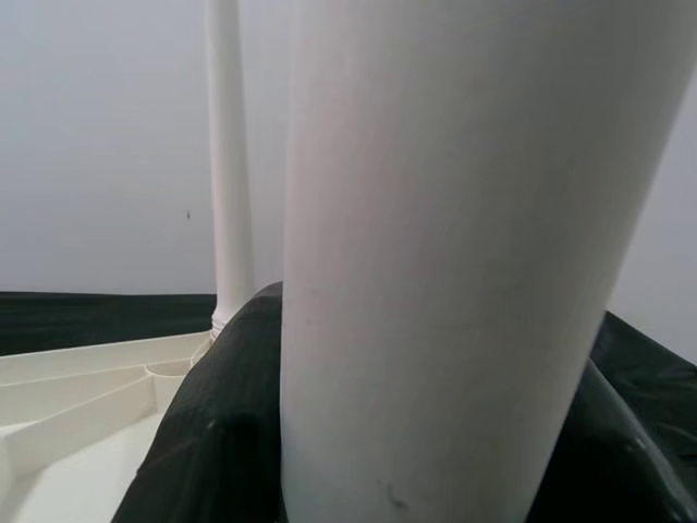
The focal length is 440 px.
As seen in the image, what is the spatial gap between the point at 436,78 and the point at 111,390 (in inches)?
15.28

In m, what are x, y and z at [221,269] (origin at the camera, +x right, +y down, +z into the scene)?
(-0.105, 0.012, 0.363)

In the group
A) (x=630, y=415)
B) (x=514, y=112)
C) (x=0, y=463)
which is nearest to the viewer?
(x=514, y=112)

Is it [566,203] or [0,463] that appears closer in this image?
[566,203]

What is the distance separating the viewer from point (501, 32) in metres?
0.041

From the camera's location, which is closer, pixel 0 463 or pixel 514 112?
pixel 514 112

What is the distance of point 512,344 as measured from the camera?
5.3 centimetres

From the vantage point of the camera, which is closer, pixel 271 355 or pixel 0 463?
pixel 271 355

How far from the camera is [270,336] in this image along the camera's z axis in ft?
0.213

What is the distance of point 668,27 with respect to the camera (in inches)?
1.70

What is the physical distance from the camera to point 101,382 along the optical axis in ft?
1.156

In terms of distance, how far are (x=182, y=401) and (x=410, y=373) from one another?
0.030 m

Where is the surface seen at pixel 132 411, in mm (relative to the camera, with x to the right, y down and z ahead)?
(-168, 122, 341)

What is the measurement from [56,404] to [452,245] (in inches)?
15.49

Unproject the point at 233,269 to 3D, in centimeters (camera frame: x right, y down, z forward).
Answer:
(-9.4, 1.2, 36.2)

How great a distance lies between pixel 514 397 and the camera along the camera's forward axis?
0.056 metres

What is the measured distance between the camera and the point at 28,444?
0.295m

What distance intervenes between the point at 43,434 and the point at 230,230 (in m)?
0.194

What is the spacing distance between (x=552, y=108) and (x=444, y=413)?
3.7cm

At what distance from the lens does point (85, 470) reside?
291 mm

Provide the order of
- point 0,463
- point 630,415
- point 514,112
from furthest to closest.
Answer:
point 0,463, point 630,415, point 514,112

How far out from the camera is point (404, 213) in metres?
0.048
